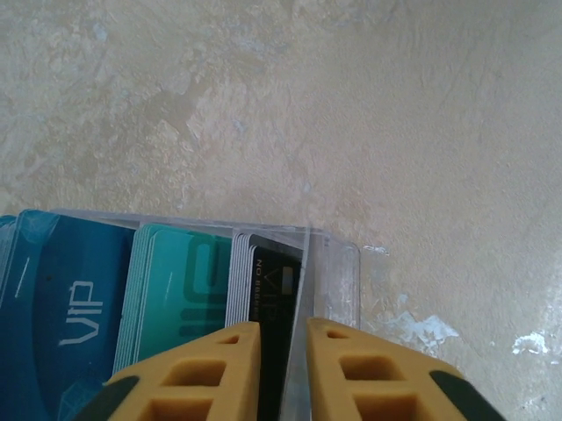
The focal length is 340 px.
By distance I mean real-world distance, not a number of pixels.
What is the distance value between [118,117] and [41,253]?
0.117m

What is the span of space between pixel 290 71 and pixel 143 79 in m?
0.089

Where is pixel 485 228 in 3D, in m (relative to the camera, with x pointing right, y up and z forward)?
(0.102, -0.010, 0.166)

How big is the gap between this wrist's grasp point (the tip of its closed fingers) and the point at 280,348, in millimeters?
35

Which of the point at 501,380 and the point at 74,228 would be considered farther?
the point at 501,380

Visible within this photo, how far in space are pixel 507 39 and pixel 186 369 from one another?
23.0 cm

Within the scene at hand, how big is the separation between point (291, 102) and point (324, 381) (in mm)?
161

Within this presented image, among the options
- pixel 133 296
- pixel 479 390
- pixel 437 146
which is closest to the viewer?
pixel 133 296

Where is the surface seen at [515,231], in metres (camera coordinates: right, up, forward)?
(0.116, -0.011, 0.165)

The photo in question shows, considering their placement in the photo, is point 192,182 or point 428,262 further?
point 192,182

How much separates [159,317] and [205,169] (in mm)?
94

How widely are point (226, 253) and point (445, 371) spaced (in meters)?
0.089

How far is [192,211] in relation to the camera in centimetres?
18.3

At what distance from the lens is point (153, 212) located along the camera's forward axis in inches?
7.27

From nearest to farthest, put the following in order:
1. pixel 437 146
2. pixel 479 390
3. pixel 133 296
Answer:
pixel 133 296 < pixel 479 390 < pixel 437 146

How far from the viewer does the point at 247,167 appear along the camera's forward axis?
186 mm

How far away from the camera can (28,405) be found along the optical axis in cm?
10.2

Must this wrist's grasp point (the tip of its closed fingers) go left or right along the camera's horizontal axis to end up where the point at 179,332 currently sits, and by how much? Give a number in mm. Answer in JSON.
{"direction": "left", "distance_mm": 35}

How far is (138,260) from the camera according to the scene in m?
0.116

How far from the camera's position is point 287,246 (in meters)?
0.137

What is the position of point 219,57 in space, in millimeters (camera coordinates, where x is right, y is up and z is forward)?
(-35, 91, 205)

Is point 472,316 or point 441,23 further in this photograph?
point 441,23

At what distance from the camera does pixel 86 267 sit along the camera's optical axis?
0.118 metres

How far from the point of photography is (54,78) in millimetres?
213

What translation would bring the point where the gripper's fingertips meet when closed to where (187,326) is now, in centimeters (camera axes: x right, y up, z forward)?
(-3.2, -0.7, 2.6)

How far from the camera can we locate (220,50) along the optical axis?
207 mm

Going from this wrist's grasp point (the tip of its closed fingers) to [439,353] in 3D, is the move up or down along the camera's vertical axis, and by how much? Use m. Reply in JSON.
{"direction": "down", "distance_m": 0.032}
